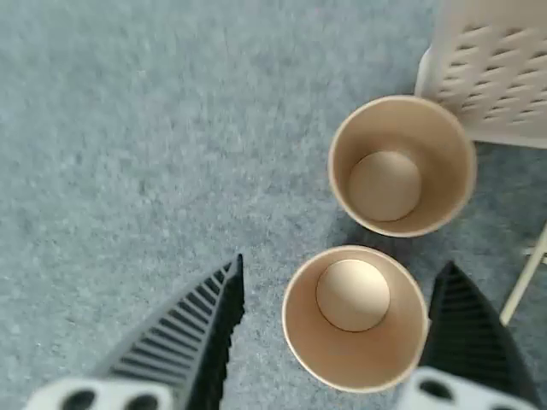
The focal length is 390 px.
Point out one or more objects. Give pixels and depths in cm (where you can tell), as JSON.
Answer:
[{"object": "upright brown paper cup", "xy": [355, 317], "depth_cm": 27.0}, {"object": "beige perforated plastic basket", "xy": [496, 69]}]

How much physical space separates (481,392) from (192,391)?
55 millimetres

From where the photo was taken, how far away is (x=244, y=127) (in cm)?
30.1

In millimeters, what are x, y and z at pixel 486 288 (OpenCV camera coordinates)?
(152, 60, 268)

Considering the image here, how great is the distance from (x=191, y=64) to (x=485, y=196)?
24.2 cm

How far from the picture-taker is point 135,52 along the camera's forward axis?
1.078 feet

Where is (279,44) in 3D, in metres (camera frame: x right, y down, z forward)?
(0.011, -0.122, 0.303)

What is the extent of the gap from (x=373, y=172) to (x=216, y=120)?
12.7 cm

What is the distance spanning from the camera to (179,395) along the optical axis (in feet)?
0.251

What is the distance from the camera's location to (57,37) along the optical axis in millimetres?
347

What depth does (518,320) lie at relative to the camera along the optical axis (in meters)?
0.264

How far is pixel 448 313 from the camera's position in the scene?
9.6cm

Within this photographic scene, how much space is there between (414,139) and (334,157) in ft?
0.209

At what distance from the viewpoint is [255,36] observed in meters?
0.308

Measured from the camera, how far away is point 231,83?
1.008 feet
